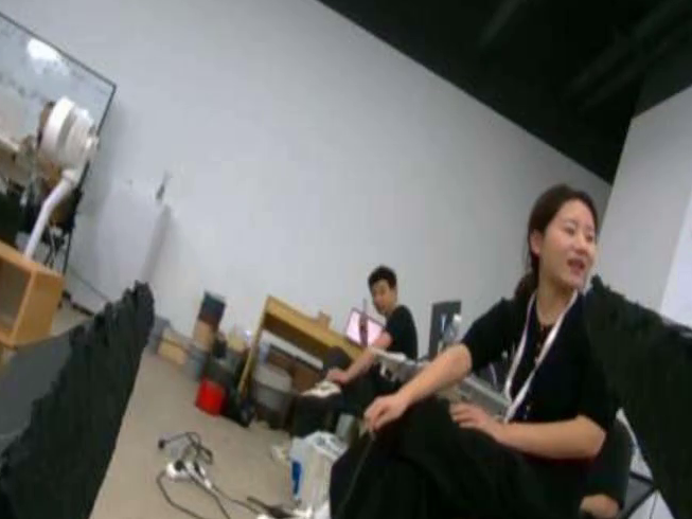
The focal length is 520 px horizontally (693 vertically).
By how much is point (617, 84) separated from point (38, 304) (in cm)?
522.7

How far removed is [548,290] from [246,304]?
3949 millimetres

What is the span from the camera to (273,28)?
536.8cm

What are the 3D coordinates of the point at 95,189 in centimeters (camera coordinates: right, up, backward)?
(-241.8, 50.6, -490.9)

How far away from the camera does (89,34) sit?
5.050m

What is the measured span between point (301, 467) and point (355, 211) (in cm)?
298.0

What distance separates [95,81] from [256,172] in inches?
64.97

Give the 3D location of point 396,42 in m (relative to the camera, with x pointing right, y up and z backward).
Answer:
(0.519, 1.687, -5.541)

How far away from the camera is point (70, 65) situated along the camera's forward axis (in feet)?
16.063

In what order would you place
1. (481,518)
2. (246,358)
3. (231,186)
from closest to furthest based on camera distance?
(481,518) < (246,358) < (231,186)

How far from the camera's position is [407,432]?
142.1 centimetres

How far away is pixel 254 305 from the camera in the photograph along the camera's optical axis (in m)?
5.152

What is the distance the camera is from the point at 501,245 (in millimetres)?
5600

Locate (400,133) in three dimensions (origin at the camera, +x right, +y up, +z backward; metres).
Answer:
(0.553, 0.974, -5.503)

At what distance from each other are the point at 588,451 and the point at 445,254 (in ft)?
13.658

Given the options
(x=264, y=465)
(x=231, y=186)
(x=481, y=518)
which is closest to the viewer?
(x=481, y=518)

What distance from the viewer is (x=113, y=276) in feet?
15.729

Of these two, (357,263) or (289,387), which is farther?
(357,263)

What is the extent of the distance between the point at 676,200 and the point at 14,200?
4368 mm

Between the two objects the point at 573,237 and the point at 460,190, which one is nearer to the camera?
the point at 573,237

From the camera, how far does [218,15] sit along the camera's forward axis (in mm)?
5284

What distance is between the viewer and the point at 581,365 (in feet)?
4.622

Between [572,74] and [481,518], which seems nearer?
[481,518]
